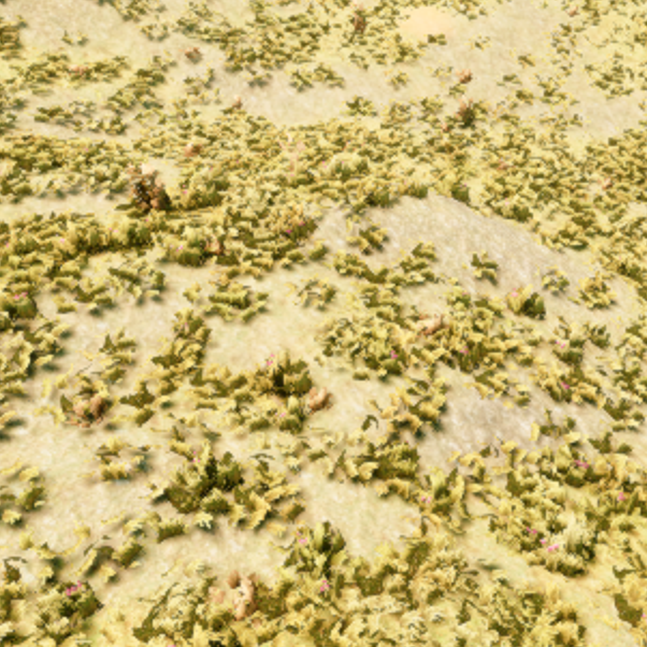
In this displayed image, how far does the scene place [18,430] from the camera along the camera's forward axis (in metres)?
8.01

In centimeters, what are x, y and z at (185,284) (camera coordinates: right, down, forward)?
(-194, -51, 1031)

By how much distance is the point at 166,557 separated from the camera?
22.7 ft

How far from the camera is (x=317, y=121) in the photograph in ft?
56.5

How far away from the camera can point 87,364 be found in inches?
358

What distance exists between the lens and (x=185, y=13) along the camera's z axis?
19138 mm

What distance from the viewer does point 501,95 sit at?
63.2 ft

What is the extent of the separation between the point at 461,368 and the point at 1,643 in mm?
6364

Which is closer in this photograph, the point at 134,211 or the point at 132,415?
the point at 132,415

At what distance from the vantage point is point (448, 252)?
12243 mm

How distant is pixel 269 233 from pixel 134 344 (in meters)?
3.11

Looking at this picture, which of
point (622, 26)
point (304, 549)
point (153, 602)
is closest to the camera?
point (153, 602)

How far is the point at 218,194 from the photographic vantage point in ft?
40.1

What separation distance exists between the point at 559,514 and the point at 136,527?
484cm

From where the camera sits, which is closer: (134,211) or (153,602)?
(153,602)

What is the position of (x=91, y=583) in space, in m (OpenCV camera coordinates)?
(-2.21, 2.52, 6.63)

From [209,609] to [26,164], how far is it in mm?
9271

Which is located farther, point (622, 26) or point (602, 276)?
point (622, 26)

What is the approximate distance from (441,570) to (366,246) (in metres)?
6.13

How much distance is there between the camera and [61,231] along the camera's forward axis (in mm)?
11182

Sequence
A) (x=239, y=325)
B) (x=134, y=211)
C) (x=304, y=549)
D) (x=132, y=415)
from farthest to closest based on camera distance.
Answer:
(x=134, y=211) > (x=239, y=325) > (x=132, y=415) > (x=304, y=549)

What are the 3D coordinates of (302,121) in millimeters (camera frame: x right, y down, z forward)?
(-429, -4760, 17249)

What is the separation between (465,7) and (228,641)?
19.7 m
